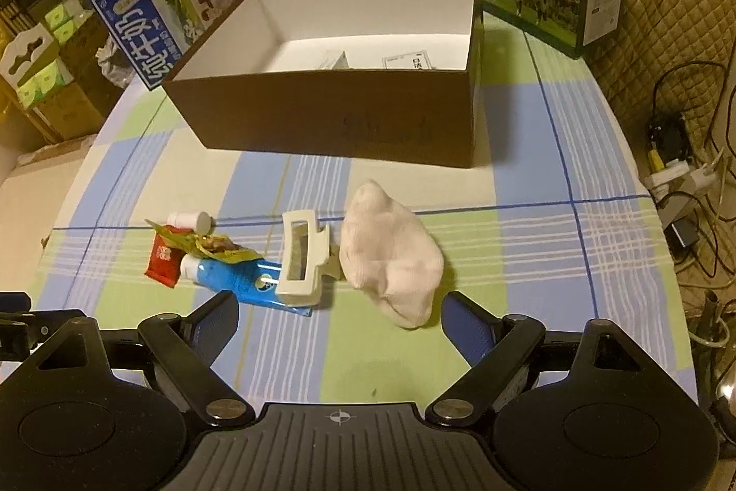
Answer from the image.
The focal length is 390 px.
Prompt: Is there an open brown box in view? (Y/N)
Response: Y

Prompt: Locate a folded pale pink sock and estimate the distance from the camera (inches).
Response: column 392, row 261, 11.1in

